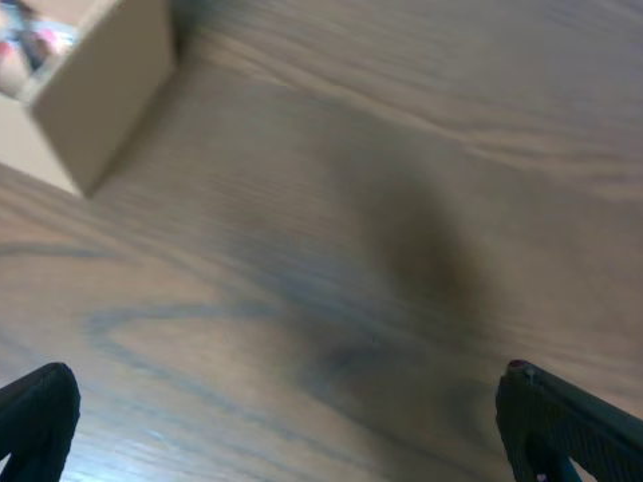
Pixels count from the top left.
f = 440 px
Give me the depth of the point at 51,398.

around 8.2 centimeters

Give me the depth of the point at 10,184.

around 27.4 centimeters

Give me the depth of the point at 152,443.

around 23.9 centimeters

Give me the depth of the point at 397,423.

around 27.3 centimeters

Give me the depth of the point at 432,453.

around 27.1 centimeters

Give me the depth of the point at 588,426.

around 7.2 centimeters

